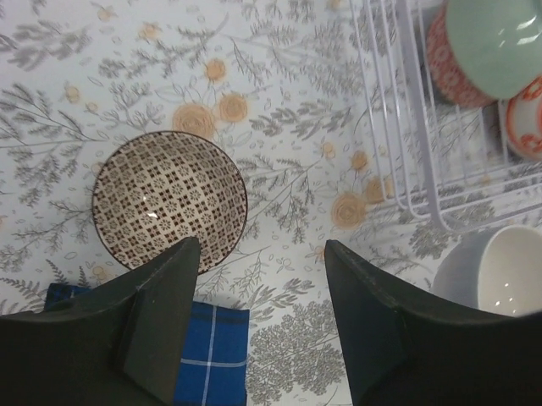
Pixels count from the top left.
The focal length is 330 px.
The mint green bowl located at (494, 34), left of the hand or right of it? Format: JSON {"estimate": "right"}
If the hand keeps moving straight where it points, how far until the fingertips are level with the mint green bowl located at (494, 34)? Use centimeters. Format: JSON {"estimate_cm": 20.9}
